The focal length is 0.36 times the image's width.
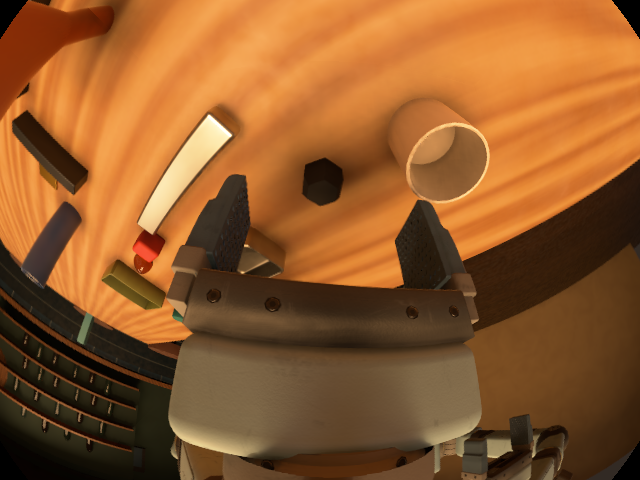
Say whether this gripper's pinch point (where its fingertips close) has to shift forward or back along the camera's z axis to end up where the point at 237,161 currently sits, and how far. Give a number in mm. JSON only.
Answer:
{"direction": "forward", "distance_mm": 47}

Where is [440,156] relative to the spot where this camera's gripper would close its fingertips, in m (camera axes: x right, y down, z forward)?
(0.096, -0.053, 0.034)

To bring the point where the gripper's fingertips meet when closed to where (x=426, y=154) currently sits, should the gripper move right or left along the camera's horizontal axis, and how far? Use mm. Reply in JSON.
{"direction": "right", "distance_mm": 82}

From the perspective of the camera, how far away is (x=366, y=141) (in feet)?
0.536

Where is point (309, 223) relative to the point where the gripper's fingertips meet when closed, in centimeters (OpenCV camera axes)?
(-1.7, 0.0, 10.3)

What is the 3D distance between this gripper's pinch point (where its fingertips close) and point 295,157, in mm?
72

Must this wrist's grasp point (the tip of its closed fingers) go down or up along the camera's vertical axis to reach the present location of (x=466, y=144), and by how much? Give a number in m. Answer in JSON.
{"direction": "up", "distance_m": 0.054}

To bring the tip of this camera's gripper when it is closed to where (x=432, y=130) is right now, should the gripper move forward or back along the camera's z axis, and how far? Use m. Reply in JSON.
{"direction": "back", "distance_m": 0.027}

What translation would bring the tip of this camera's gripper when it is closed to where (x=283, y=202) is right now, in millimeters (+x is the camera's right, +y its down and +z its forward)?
(-41, -19, 82)

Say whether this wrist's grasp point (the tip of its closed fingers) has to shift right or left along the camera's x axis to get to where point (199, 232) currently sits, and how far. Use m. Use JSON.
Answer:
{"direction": "left", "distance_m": 0.054}

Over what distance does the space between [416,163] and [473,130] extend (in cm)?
7.4

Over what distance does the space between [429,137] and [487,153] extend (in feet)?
0.181

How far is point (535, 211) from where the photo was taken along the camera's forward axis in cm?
20.3

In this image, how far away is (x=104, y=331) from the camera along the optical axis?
1.476 metres

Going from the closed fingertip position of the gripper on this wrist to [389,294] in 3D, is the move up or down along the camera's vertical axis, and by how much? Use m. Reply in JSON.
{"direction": "down", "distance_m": 0.034}

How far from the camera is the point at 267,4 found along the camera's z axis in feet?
0.276

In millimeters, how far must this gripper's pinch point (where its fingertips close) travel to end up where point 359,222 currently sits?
107

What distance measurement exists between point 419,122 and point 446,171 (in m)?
0.060

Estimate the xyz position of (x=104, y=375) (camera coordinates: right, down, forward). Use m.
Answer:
(-3.330, 2.094, 1.914)

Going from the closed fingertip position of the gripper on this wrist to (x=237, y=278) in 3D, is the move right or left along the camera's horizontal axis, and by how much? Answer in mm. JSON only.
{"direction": "left", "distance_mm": 31}
